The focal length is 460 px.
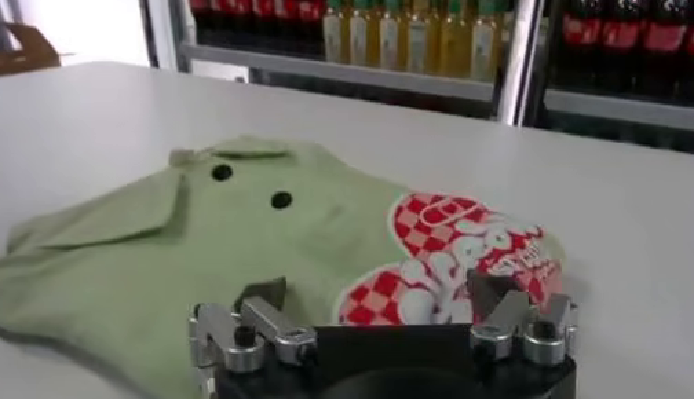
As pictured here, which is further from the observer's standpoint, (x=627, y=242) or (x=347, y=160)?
(x=347, y=160)

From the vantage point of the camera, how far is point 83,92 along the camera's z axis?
67.9 cm

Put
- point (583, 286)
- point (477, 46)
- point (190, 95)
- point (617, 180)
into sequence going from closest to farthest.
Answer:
point (583, 286), point (617, 180), point (190, 95), point (477, 46)

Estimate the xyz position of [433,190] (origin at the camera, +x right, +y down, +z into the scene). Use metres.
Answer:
(0.080, -0.008, 0.418)

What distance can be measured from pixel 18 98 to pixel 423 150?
571 mm

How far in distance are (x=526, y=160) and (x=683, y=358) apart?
0.254 meters

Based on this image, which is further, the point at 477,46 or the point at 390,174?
the point at 477,46

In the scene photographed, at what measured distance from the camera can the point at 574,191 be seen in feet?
1.347

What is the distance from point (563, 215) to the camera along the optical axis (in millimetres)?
380

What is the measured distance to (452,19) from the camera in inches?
37.87

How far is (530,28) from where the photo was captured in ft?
2.510

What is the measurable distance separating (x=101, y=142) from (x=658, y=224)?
0.563 metres

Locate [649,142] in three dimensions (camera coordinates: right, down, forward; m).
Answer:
(0.693, -0.131, 1.005)

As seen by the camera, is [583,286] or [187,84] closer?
[583,286]

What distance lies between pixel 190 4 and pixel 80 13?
4.977 feet

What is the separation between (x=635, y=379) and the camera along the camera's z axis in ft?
0.790

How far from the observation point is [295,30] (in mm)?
1142

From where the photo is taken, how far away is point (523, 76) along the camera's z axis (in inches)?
32.12

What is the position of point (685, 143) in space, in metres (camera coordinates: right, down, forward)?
(0.757, -0.125, 0.977)

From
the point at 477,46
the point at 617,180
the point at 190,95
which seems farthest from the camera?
the point at 477,46

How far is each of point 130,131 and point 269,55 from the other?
26.92 inches

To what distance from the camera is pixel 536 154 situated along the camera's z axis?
1.579ft

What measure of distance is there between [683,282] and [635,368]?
0.100m
